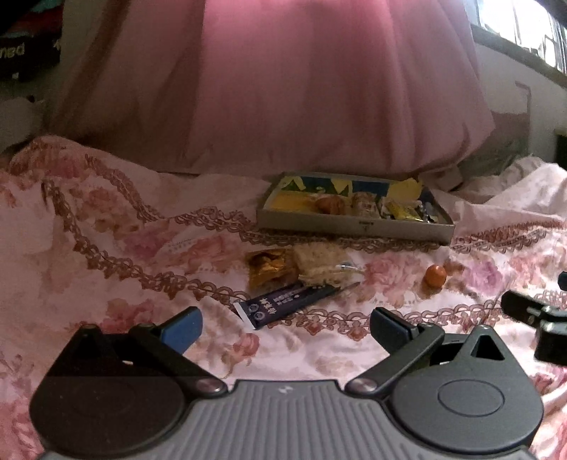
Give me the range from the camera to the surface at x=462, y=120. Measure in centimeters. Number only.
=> 51.9
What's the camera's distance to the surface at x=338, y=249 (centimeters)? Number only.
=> 39.6
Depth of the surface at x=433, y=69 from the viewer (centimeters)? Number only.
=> 49.0
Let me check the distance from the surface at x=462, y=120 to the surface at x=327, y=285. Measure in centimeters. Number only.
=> 58.5
